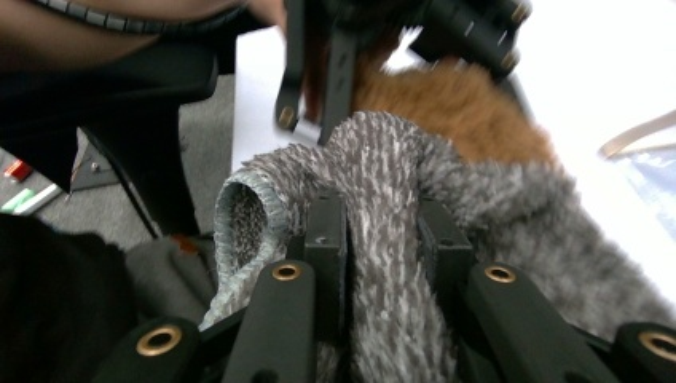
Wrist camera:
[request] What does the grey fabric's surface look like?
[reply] It is fuzzy and flecked with lighter and darker grey.
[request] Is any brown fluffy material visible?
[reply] Yes, there is some brown fluffy material behind the grey fabric.
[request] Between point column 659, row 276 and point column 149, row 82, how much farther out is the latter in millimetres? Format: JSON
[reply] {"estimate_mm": 118}
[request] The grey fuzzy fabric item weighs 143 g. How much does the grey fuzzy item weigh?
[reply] 143 g
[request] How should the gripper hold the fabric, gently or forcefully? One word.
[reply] Gently
